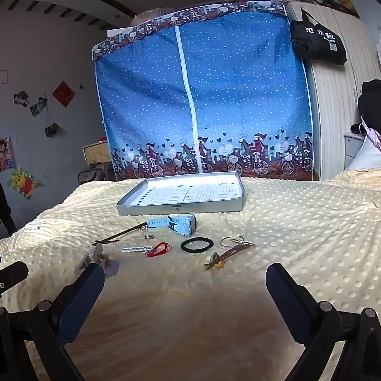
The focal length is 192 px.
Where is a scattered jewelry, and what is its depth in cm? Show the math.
Pixel: (197, 244)
Edge pixels: (180, 247), (213, 243)
Size in the image = √((213 − 180)² + (247 − 243)²) = 33 px
Real size ≈ 6.1 cm
Distance from the camera = focal length × real size / size in the image = 192 × 6.1 / 33 = 35.5 cm
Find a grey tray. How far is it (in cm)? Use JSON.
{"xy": [181, 208], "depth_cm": 48.3}
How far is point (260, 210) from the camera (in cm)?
43.7
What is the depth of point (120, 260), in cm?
30.5
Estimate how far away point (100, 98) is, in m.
1.303
